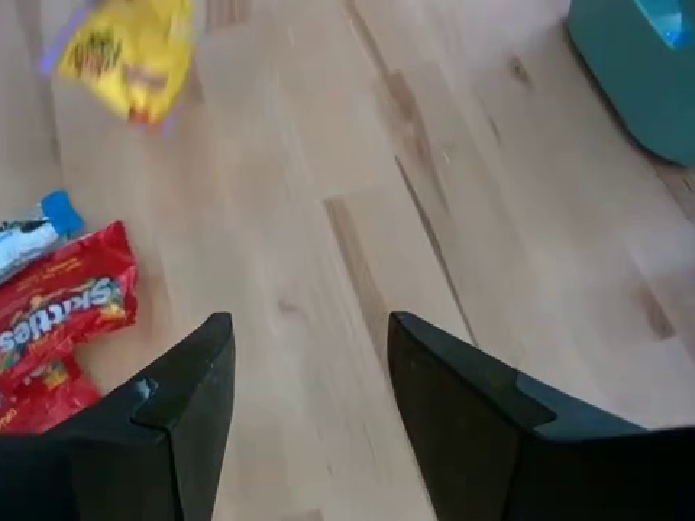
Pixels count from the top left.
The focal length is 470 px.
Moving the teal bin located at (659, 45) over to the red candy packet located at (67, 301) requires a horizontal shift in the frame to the left.
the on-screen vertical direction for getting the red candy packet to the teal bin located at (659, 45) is up
